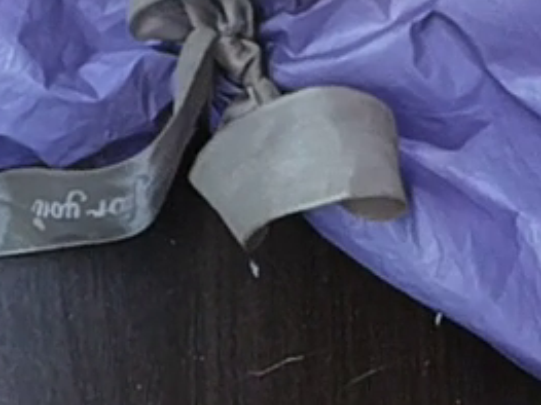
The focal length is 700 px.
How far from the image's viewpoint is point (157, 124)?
0.18 metres

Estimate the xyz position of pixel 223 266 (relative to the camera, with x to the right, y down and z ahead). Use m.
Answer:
(-0.015, 0.020, 0.222)

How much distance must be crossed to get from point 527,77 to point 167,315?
0.13 metres

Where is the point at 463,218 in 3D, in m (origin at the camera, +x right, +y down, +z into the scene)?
(0.050, 0.004, 0.175)

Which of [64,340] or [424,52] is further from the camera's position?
[64,340]

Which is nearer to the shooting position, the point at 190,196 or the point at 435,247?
the point at 435,247

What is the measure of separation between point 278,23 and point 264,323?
96 millimetres

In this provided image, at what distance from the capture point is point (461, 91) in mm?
168

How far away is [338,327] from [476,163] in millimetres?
75

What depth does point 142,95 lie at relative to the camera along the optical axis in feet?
0.58

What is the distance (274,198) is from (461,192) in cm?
6.3

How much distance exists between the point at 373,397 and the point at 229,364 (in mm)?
49

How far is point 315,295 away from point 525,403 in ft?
0.29

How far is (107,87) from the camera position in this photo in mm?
172

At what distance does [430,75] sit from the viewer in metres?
0.17

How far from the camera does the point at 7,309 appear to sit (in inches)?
8.31

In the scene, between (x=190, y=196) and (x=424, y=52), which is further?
(x=190, y=196)

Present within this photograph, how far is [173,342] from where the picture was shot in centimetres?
21.7

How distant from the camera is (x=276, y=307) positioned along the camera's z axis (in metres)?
0.22

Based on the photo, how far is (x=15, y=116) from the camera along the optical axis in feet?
0.55

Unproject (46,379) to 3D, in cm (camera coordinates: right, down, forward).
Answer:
(-7.2, 5.6, 21.1)
